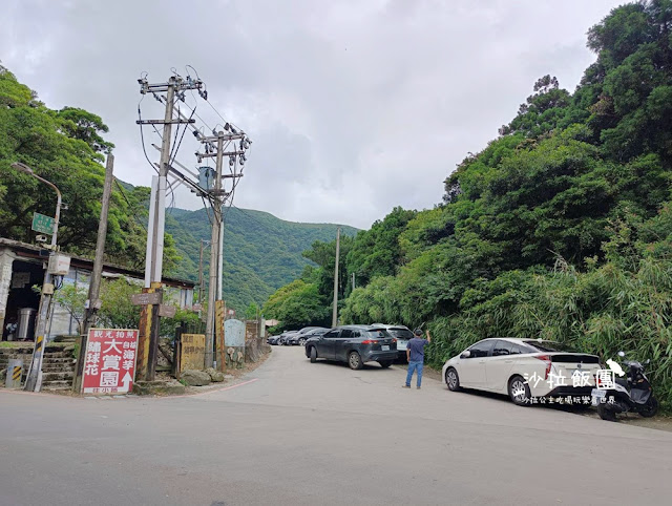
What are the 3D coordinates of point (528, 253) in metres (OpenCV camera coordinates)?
(6.60, 0.02, 15.98)

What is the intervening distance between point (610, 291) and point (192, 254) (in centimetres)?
5257

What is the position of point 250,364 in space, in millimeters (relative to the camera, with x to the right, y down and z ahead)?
(-3733, 4879, 20344)

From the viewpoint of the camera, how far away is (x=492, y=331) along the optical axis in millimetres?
14953

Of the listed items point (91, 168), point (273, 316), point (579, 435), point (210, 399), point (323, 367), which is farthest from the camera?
point (273, 316)

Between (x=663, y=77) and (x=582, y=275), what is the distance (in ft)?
31.8

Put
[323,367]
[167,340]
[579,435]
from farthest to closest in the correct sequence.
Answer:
[323,367], [167,340], [579,435]

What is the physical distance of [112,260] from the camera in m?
27.7

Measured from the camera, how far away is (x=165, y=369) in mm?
14594

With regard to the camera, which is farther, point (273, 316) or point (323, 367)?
point (273, 316)

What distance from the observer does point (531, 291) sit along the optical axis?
14.2 m

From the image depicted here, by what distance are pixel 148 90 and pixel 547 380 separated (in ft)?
43.8

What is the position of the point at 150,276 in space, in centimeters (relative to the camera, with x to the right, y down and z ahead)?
(-510, 65, 1284)

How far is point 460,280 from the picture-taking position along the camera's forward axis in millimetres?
16906

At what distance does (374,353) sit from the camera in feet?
55.5

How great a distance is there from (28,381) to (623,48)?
24.0m

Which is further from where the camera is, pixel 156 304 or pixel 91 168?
pixel 91 168

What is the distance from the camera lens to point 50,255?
502 inches

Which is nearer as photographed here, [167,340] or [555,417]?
[555,417]

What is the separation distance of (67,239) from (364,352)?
1863 cm

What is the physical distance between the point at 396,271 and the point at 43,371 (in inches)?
1065

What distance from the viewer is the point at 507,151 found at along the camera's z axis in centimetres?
2427

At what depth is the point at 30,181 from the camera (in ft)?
64.1
